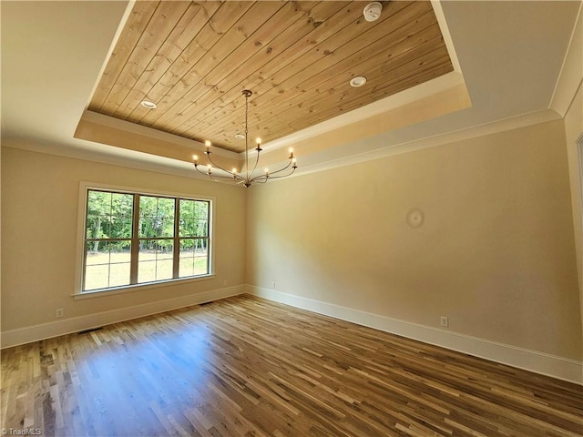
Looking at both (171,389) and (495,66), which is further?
(171,389)

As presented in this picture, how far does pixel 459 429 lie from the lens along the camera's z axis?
1.83m

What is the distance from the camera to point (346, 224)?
4199 millimetres

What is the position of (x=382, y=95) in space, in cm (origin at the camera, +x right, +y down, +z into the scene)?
(104, -142, 283)

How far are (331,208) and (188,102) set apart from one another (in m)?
2.72

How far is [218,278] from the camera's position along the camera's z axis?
5.45 metres

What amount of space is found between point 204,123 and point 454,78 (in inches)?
122

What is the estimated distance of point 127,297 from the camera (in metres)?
4.19

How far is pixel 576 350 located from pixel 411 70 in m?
3.15

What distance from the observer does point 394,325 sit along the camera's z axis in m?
3.56

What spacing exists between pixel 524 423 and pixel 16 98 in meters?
5.00

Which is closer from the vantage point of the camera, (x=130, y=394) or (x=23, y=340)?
(x=130, y=394)

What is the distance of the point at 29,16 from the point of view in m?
1.34

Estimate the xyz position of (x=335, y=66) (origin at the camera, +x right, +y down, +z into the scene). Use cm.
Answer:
(42, -143, 232)

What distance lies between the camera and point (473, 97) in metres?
2.29

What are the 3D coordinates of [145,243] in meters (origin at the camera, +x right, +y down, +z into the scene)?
(-2.65, 0.45, 4.46)

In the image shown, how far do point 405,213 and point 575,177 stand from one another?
1625mm

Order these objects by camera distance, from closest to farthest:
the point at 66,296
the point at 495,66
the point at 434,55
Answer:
the point at 495,66 → the point at 434,55 → the point at 66,296

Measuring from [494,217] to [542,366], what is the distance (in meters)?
1.59

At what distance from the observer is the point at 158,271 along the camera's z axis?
15.3 feet

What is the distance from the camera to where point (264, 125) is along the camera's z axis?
3.64 metres

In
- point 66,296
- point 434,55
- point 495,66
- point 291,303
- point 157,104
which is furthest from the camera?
point 291,303

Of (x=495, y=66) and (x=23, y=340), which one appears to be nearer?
(x=495, y=66)
